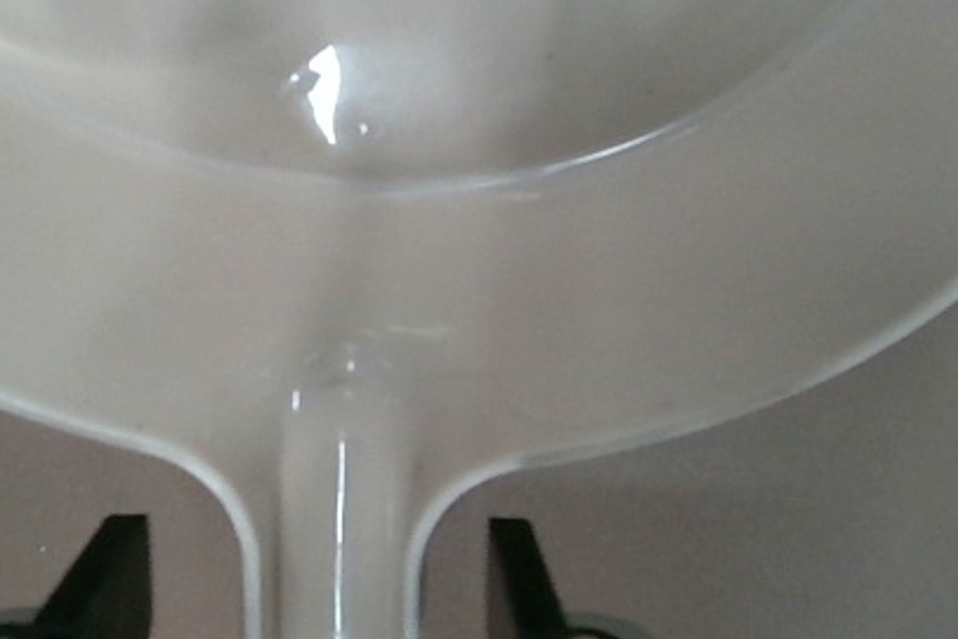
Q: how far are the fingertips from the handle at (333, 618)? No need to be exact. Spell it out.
two centimetres
